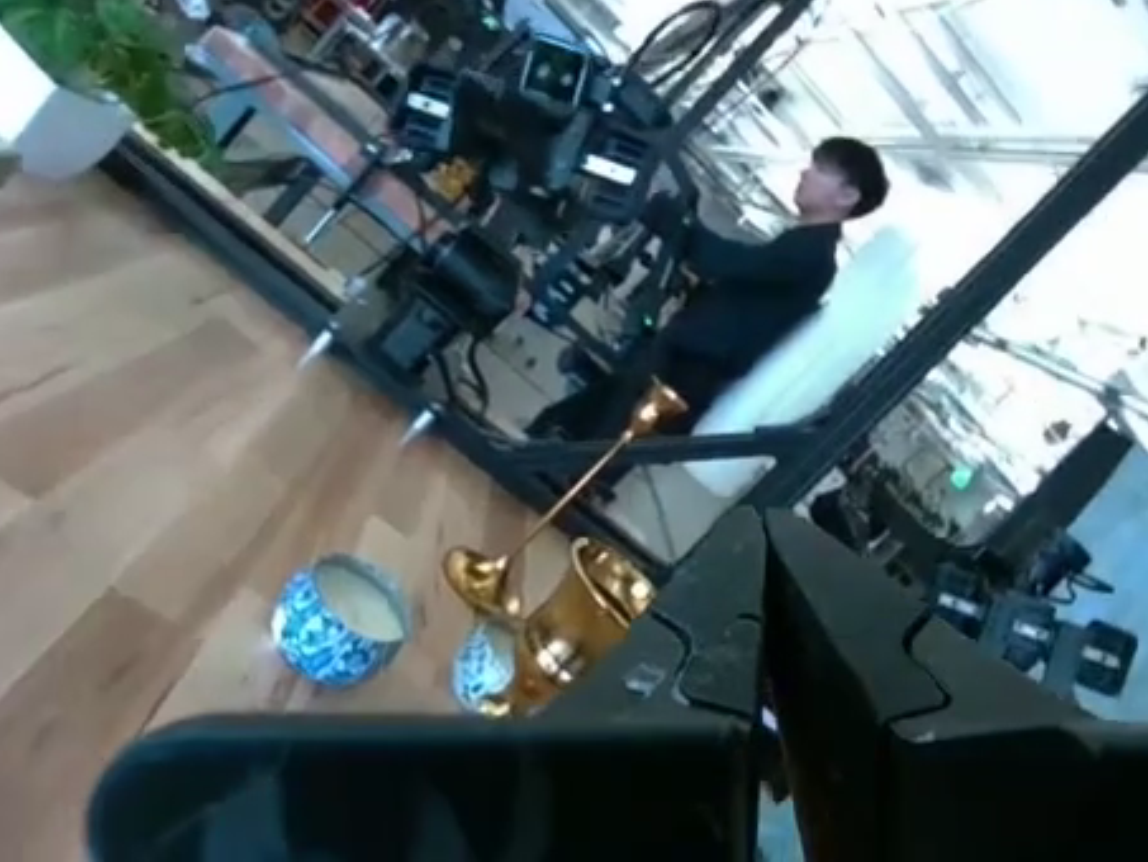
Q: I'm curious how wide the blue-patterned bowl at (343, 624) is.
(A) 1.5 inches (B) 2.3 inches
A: (B) 2.3 inches
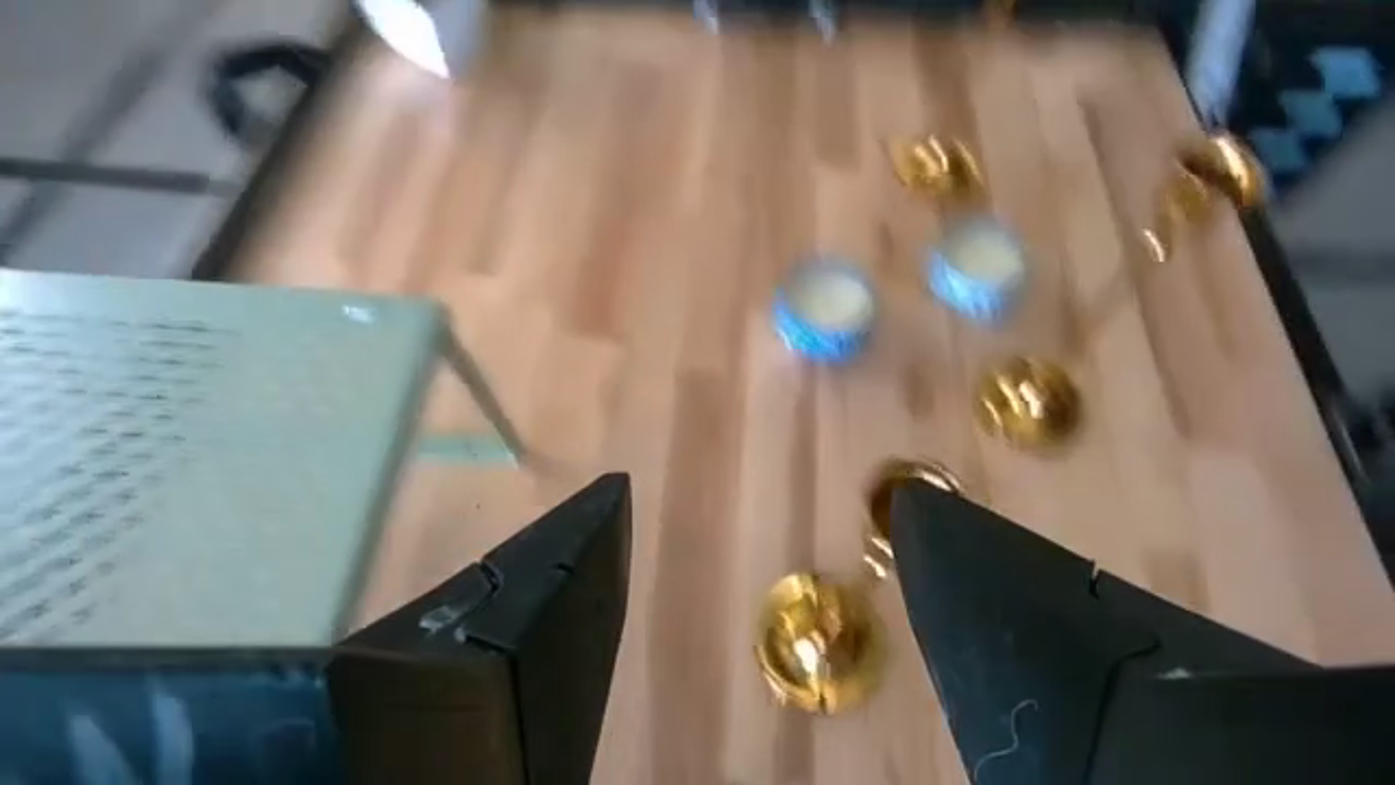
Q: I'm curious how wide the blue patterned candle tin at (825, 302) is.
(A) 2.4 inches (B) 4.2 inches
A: (A) 2.4 inches
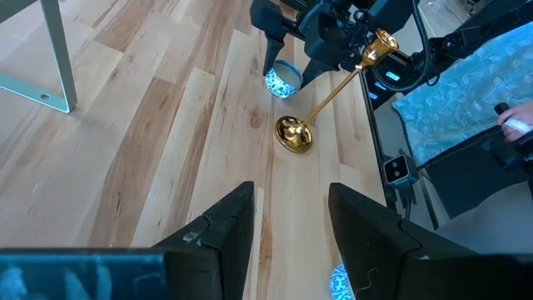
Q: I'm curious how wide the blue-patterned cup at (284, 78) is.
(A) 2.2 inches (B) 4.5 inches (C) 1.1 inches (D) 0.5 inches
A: (A) 2.2 inches
